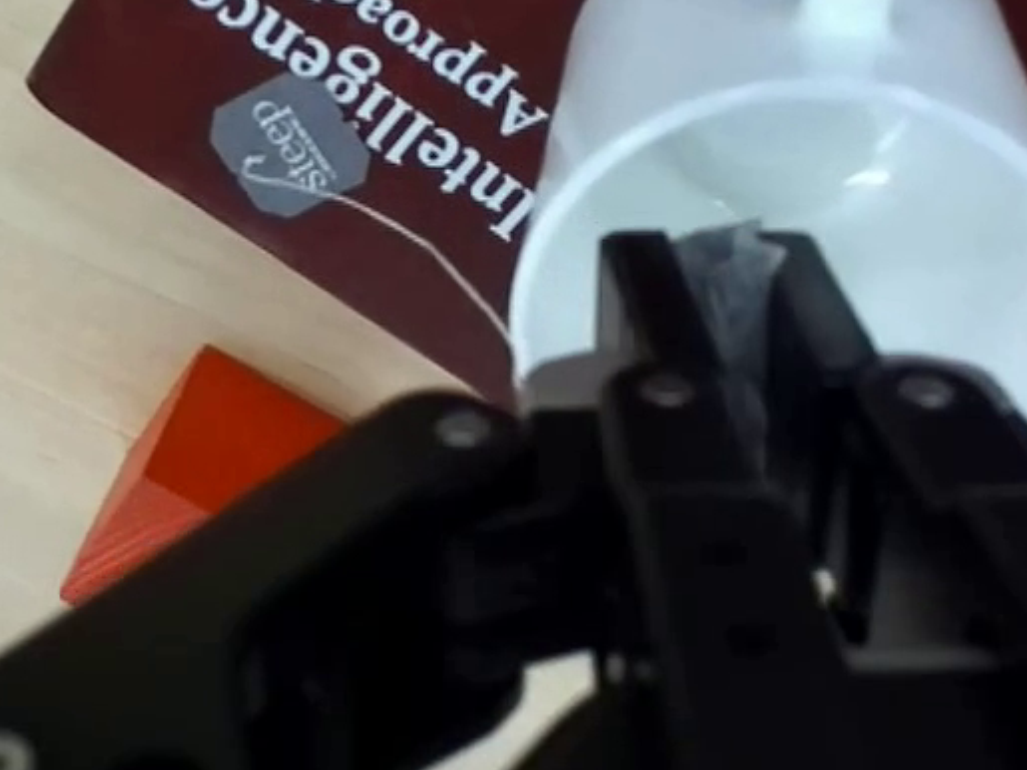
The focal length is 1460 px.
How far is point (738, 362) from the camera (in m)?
0.166
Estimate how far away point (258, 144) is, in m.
0.295
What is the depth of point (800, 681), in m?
0.085
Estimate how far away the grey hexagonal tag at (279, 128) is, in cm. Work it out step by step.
Real span ≈ 2.7 cm
Endpoints: (258, 87), (319, 203)
Span in pixels = √((319 - 258)² + (203 - 87)²) = 131 px
Distance from the camera = focal length × real span / span in pixels = 1460 × 2.7 / 131 = 30.1 cm
